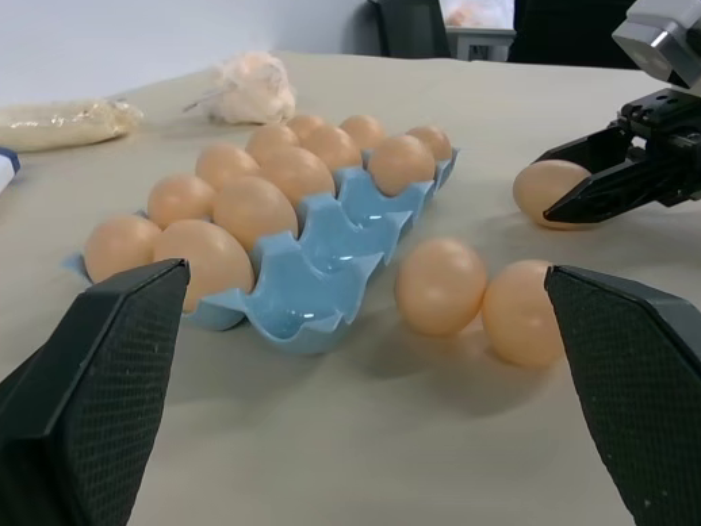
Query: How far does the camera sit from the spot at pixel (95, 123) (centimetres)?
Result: 52.8 centimetres.
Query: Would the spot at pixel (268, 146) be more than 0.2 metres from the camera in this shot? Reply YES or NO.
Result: YES.
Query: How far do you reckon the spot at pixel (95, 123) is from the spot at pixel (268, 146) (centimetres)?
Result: 27.2 centimetres.
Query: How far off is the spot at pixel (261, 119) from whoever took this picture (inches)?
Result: 22.3 inches.
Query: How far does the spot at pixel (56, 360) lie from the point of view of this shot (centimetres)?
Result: 6.4 centimetres.
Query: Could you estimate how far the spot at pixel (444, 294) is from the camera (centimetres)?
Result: 21.6 centimetres.
